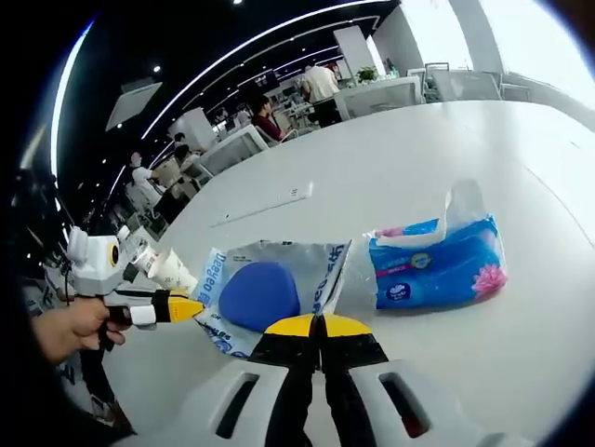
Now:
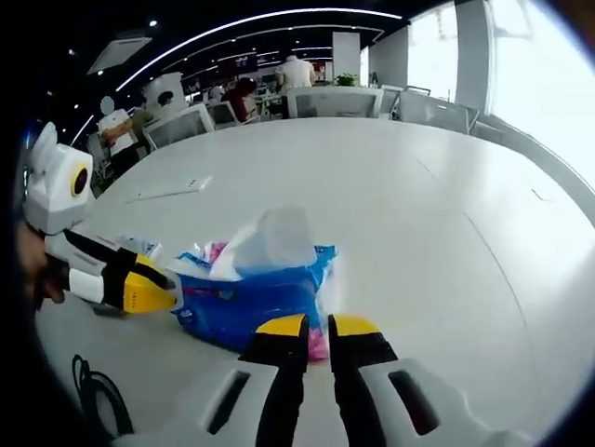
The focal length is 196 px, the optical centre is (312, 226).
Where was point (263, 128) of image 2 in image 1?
[323, 134]
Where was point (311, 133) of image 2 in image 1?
[376, 129]
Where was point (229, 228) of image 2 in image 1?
[365, 220]
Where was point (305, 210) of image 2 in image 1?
[423, 193]
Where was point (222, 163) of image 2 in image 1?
[309, 170]
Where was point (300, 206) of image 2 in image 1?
[417, 190]
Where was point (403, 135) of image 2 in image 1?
[451, 115]
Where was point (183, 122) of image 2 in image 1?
[235, 146]
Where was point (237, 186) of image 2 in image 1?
[345, 186]
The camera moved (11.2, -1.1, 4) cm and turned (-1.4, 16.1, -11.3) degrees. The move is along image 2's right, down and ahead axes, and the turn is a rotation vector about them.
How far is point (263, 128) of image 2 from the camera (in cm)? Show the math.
In image 1: (323, 134)
Lens distortion: too large to triangulate
Depth by eye ≈ 70.8 cm
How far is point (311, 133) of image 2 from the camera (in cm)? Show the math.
In image 1: (376, 129)
Lens distortion: too large to triangulate
Depth by eye ≈ 58.5 cm
